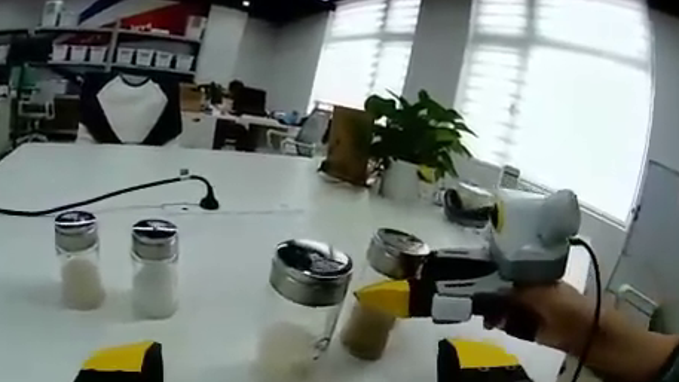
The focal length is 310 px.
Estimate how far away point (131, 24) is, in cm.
378.0
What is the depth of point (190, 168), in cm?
81.5
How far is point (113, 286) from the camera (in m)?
0.289
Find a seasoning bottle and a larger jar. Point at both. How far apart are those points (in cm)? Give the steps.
Seasoning bottle: at (76, 226), depth: about 22.0 cm
Larger jar: at (311, 274), depth: about 18.3 cm
Difference in the image plane: about 20.4 cm
Depth difference = 22.0 - 18.3 = 3.7 cm
Total distance = sqrt(difference in the image plane^2 + depth difference^2) = sqrt(20.4^2 + 3.7^2) = 20.7 cm
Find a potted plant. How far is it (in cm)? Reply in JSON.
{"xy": [416, 136], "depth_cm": 89.1}
